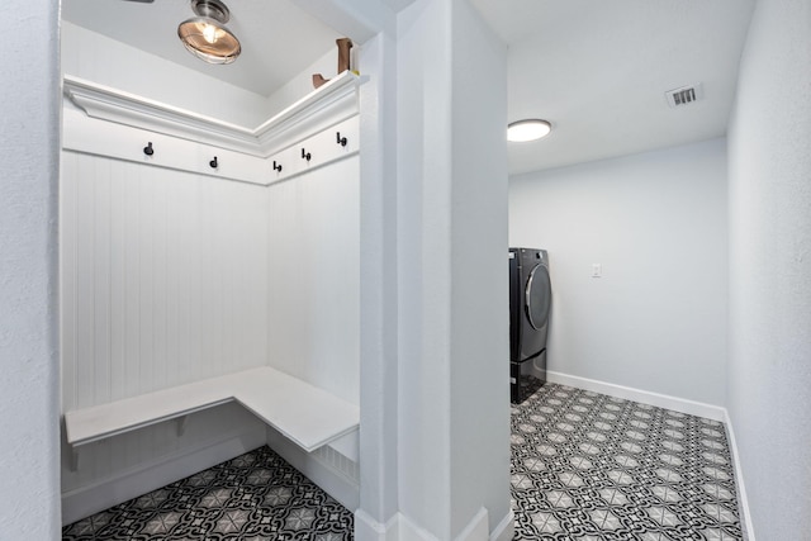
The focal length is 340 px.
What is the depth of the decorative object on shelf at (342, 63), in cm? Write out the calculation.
Opposite edges: (349, 38), (315, 89)
Actual size ≈ 30.3 cm
Size in pixels = √((349 − 315)² + (89 − 38)²) = 61 px
Distance from the camera = focal length × actual size / size in pixels = 340 × 30.3 / 61 = 168.9 cm
